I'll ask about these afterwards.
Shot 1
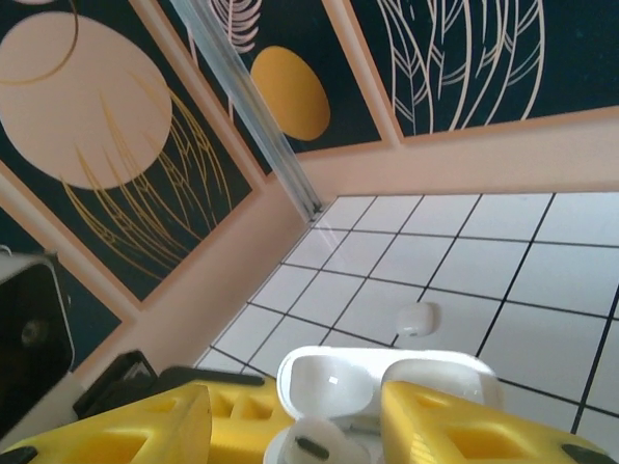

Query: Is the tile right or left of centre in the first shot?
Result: right
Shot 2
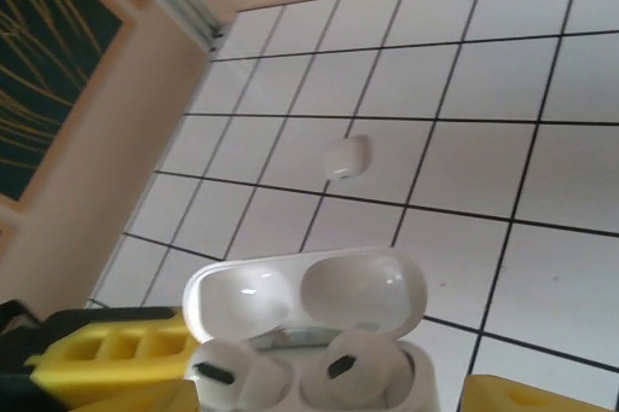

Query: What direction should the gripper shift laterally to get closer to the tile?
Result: right
